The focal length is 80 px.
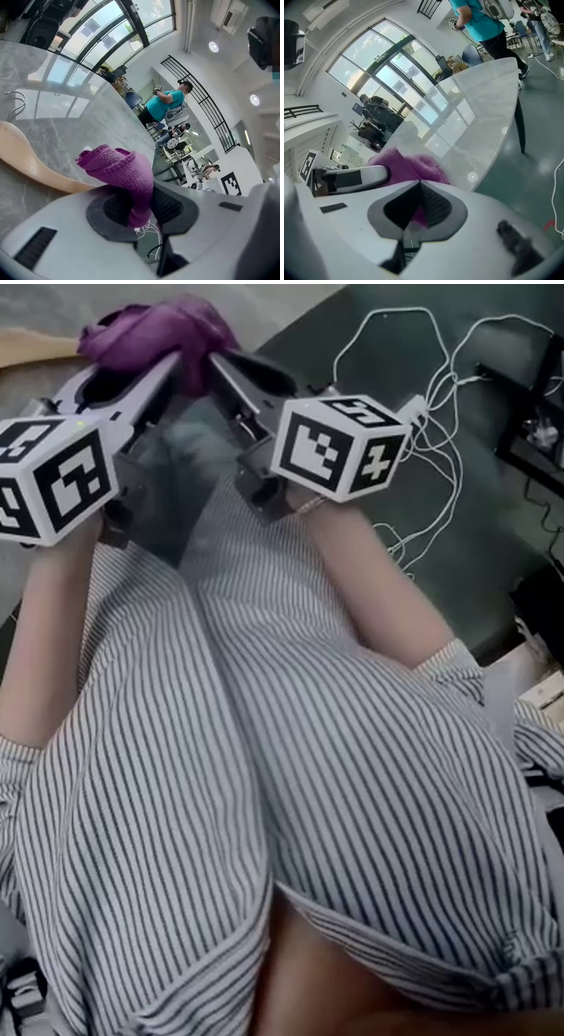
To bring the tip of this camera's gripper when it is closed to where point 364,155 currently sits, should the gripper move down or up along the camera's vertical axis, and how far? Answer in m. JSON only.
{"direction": "down", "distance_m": 0.525}

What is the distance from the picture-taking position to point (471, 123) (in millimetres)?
159

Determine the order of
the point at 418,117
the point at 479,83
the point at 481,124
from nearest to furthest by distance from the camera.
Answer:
the point at 481,124 → the point at 479,83 → the point at 418,117

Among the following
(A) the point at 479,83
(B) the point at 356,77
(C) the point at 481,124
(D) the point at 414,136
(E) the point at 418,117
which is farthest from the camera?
(B) the point at 356,77

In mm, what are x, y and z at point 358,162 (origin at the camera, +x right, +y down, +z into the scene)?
(-2551, 876, 2657)

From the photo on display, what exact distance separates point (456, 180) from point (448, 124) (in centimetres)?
14.5

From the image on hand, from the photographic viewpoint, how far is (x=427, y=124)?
0.307 m

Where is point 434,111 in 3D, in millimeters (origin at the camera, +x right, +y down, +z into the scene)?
(43, -117, 333)

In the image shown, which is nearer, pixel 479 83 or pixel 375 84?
pixel 479 83

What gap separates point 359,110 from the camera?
246.5 centimetres

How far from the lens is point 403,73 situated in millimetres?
2793

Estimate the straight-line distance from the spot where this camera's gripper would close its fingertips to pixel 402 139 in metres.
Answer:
0.330

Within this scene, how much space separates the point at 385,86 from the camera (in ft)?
9.054

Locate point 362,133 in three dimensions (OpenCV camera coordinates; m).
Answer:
(-1.838, -0.206, 2.116)

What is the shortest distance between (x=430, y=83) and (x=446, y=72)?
1.030 meters

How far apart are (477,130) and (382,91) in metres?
3.694

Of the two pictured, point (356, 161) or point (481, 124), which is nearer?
point (481, 124)

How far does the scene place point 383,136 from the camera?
9.299 feet

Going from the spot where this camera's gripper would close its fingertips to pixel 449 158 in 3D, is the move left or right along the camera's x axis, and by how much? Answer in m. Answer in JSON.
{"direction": "right", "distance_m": 0.060}

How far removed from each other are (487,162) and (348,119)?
12.562ft

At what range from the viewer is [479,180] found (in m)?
0.092

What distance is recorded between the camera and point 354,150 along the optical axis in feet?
8.098

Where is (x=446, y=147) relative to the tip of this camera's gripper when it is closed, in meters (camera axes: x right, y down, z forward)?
(0.059, -0.037, 0.067)

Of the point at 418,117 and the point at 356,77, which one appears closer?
the point at 418,117

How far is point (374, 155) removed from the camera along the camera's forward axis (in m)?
2.714

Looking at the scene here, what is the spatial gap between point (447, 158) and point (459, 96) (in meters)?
0.227

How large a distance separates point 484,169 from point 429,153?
125mm
